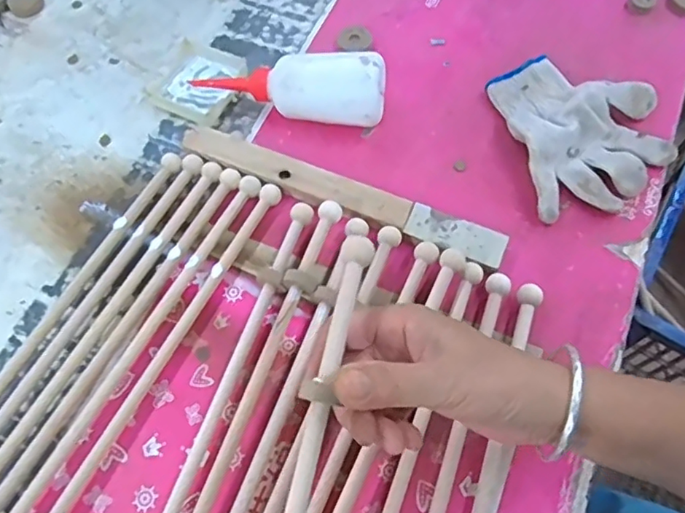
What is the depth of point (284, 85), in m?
0.492
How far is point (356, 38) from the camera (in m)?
0.567
